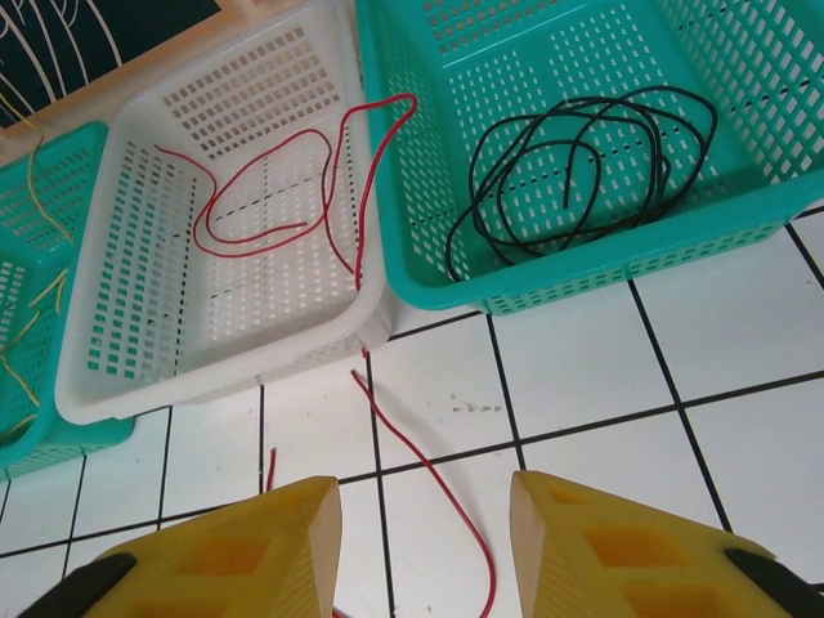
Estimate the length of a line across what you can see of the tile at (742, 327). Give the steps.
Real size ≈ 8.4 cm
Edges: (720, 258), (761, 383)
Apparent size = sqrt((761 - 720)^2 + (383 - 258)^2) = 132 px
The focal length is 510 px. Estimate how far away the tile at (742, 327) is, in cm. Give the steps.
Depth = focal length * real size / apparent size = 510 * 8.4 / 132 = 32.5 cm
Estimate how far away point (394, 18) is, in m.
0.448
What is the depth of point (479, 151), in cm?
39.4
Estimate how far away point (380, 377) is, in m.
0.388
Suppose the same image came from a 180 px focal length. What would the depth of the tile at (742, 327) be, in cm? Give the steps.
Depth = focal length * real size / apparent size = 180 * 8.4 / 132 = 11.5 cm
